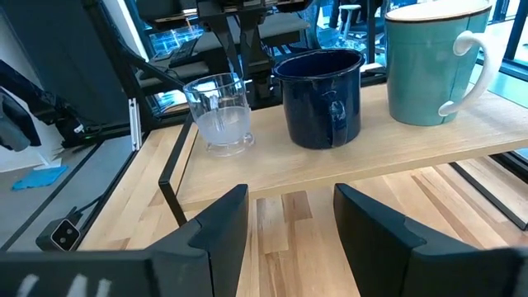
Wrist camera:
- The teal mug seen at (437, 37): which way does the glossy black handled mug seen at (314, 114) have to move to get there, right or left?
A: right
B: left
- A: right
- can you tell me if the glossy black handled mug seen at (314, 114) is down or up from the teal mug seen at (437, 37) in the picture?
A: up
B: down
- B: down
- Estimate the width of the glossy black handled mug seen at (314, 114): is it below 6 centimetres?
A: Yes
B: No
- B: No
